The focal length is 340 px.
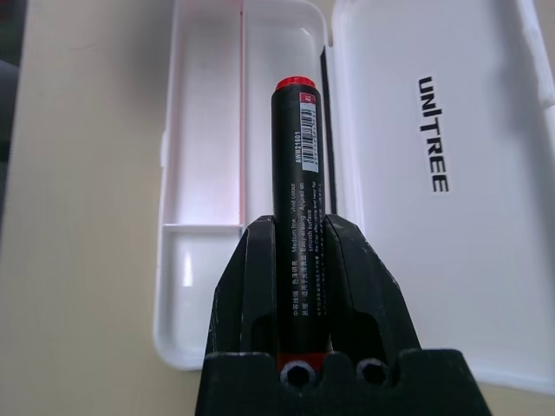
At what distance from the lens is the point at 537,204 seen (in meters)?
0.109

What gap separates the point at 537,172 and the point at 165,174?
150 millimetres

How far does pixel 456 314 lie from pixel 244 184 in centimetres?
10.7

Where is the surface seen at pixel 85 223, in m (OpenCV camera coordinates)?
(-0.088, 0.007, 0.160)

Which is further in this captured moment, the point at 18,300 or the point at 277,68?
the point at 277,68

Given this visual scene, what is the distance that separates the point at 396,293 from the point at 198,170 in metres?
0.117

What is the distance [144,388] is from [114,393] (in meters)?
0.012

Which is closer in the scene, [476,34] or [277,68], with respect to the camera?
[476,34]

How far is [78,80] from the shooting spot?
0.175 meters

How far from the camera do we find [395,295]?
0.277ft

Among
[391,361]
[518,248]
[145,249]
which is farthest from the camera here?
[145,249]

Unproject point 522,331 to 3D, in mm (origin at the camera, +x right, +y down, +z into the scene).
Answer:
(80, 40, 107)

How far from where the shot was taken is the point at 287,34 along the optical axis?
0.644ft

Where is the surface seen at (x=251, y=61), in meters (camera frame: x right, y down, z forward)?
(-0.011, -0.081, 0.189)

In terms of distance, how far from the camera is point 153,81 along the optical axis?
0.597ft

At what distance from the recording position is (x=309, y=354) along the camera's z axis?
3.91 inches

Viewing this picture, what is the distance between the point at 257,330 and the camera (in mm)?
76

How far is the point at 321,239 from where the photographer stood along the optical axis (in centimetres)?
11.0

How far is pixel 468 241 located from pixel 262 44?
0.147 metres

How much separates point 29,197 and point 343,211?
0.490 feet

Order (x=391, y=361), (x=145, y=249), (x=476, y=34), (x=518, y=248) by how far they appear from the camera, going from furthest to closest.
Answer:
1. (x=145, y=249)
2. (x=476, y=34)
3. (x=518, y=248)
4. (x=391, y=361)

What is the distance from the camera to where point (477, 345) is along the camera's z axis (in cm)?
11.7

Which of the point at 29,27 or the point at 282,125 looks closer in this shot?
the point at 282,125
